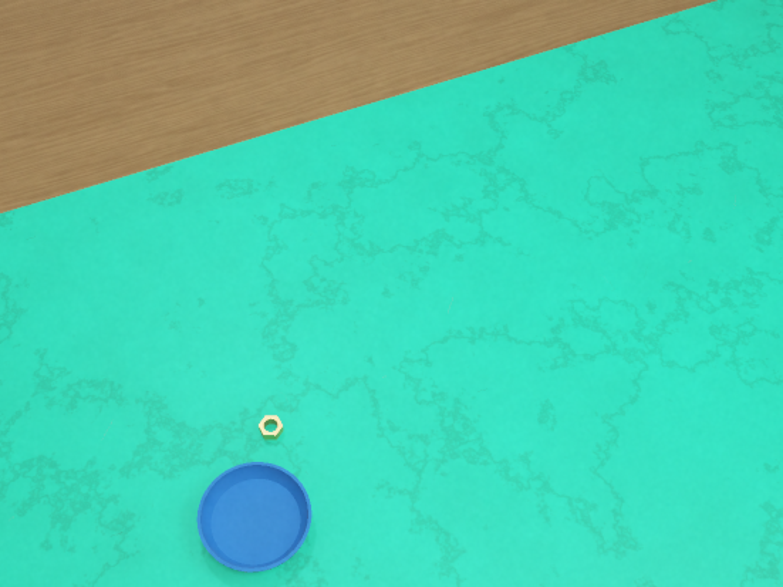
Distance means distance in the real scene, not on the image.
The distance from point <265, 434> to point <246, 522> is 7 centimetres.
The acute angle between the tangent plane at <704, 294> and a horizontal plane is 0 degrees.
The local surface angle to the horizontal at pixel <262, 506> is 0 degrees.
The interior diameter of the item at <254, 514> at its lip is 7 centimetres.
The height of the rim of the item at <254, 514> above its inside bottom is 1 centimetre.
